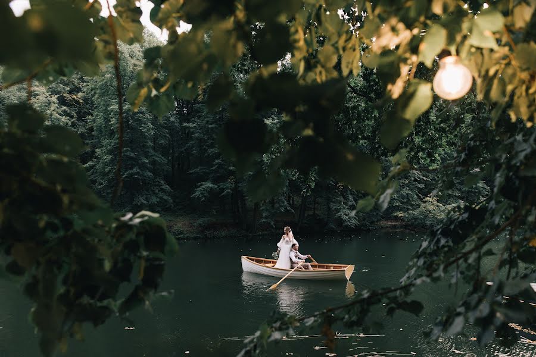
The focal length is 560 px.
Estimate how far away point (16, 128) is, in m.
0.827
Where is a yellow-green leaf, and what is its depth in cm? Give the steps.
Position in the image: (432, 44)
Edge pixels: (424, 63), (441, 25)
Apparent size = √((441 - 424)² + (63 - 25)²) = 42 px
Actual size ≈ 6.2 cm
Depth = focal length · actual size / apparent size = 560 · 6.2 / 42 = 82.7 cm
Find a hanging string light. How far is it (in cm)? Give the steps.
Position in the image: (452, 78)
Edge pixels: (452, 55), (452, 100)
Apparent size = 100 - 55 = 45 px
Actual size ≈ 6.9 cm
Depth = focal length · actual size / apparent size = 560 · 6.9 / 45 = 85.9 cm
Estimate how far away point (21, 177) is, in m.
0.827
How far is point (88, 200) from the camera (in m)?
0.839
